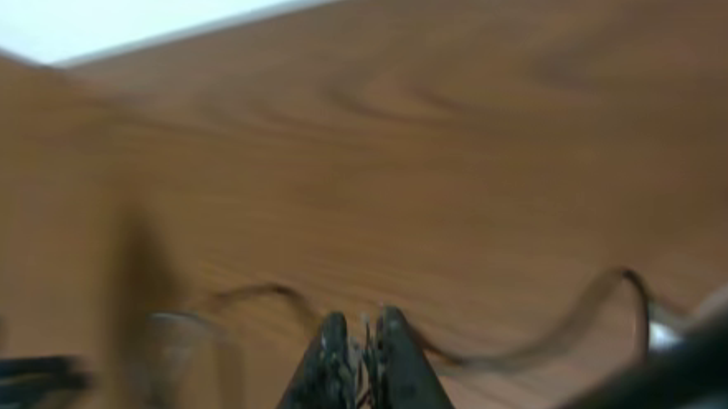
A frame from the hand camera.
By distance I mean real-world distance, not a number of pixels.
spatial distance the point at [185, 329] to the point at [552, 385]	374 mm
farther from camera (the point at [185, 329] vs the point at [552, 385])	The point at [185, 329]
the point at [193, 83] z distance from camera	640 mm
the point at [147, 195] z-depth	653 mm
depth of the point at [250, 86]	573 mm
